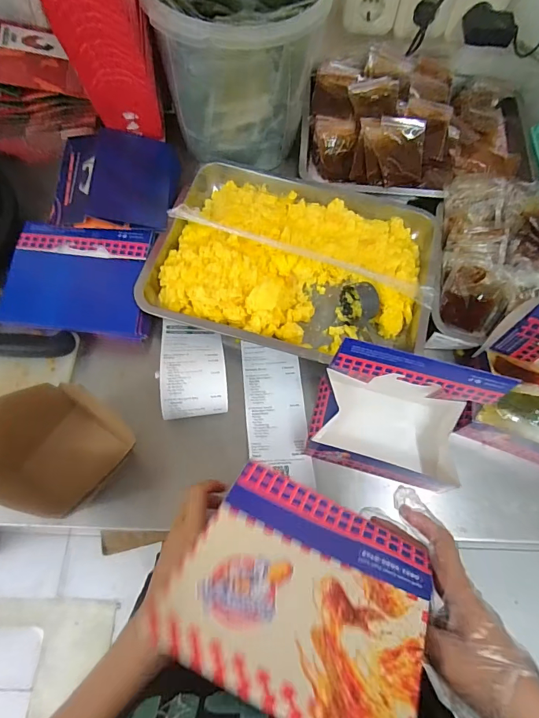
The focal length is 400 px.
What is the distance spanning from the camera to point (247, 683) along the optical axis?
0.789ft

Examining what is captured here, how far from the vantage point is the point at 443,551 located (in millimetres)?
326

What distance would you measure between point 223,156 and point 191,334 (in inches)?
12.34

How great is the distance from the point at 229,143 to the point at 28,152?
329mm

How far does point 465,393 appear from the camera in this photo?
1.403ft

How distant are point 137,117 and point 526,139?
0.669m

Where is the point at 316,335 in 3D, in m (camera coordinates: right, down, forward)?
(0.069, -0.035, 0.584)

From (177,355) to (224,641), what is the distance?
1.073ft

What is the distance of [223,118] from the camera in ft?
1.922

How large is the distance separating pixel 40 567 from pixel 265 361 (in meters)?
1.126

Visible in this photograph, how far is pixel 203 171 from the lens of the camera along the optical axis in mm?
645

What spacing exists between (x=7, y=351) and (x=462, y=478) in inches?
31.93

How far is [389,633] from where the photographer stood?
0.270m

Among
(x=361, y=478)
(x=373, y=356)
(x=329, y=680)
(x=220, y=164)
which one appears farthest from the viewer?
(x=220, y=164)

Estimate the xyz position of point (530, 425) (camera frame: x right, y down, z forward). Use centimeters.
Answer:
(32.0, 8.2, 49.2)

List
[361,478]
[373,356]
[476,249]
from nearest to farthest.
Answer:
1. [373,356]
2. [361,478]
3. [476,249]

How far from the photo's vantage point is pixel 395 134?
0.647 m

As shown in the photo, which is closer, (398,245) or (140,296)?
(140,296)

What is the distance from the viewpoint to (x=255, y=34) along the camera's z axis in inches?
19.02

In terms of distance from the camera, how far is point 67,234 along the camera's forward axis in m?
0.566

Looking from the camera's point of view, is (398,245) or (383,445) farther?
(398,245)

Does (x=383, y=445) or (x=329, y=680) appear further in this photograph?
(x=383, y=445)

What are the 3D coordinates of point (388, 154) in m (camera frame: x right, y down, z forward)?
(0.189, -0.323, 0.635)
